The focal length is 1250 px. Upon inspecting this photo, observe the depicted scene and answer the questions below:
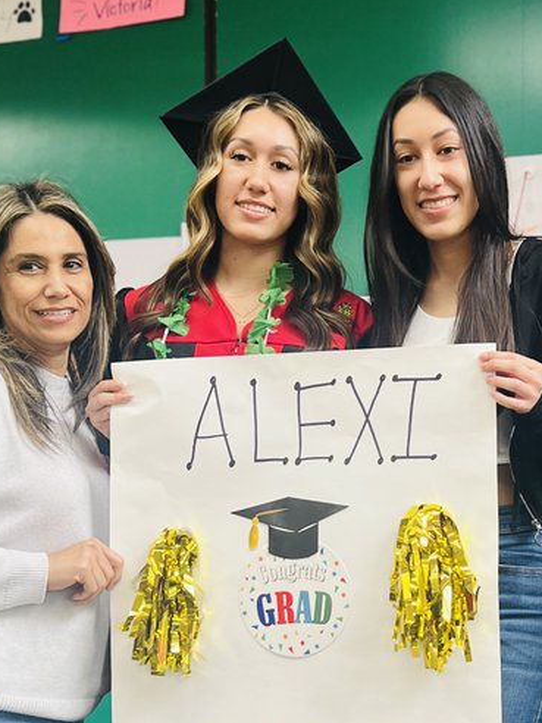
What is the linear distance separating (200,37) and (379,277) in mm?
2328

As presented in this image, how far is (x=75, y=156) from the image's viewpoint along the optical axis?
13.5 feet

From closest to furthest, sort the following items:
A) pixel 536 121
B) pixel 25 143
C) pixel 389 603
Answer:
1. pixel 389 603
2. pixel 536 121
3. pixel 25 143

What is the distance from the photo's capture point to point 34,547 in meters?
1.73

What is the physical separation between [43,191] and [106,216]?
2293 mm

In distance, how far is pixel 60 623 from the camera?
5.65 feet

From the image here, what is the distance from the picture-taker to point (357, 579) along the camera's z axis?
1.66m

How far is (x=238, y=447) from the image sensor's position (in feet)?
5.73

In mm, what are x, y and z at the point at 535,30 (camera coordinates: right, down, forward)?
(737, -913, 3537)

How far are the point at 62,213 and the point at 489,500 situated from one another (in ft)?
2.35

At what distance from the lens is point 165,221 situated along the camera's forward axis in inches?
157

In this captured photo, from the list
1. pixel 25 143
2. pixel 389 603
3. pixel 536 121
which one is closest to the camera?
pixel 389 603

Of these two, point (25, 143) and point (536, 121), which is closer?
point (536, 121)

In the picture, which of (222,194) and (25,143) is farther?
(25,143)

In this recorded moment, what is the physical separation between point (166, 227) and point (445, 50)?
1.00 m

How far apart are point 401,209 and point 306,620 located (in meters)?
0.59

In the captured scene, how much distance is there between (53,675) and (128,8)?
2781 mm

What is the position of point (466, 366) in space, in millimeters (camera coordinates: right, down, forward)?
(253, 7, 1618)

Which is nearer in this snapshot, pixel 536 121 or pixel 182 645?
pixel 182 645

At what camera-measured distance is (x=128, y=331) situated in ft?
6.28

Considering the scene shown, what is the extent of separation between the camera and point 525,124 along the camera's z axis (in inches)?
139

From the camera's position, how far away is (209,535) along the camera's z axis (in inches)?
68.9

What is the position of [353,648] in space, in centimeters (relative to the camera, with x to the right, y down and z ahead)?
(11, 39, 166)
